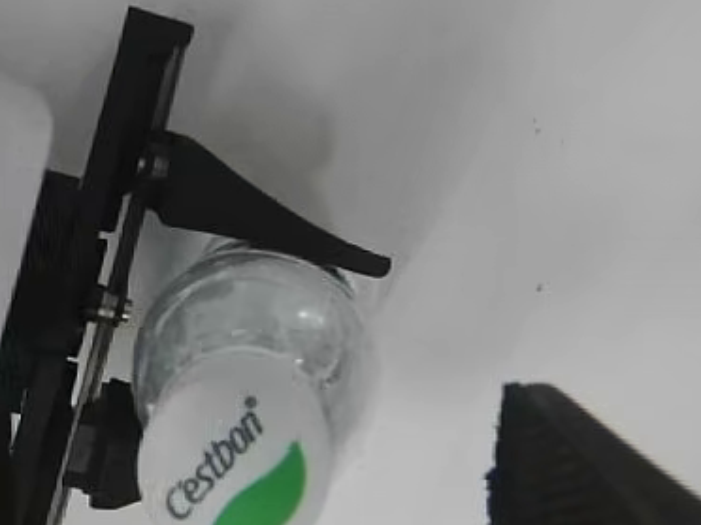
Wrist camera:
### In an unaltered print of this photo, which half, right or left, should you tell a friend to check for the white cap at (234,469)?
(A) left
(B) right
(A) left

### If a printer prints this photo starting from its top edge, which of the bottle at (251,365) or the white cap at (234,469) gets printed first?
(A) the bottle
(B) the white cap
(A) the bottle

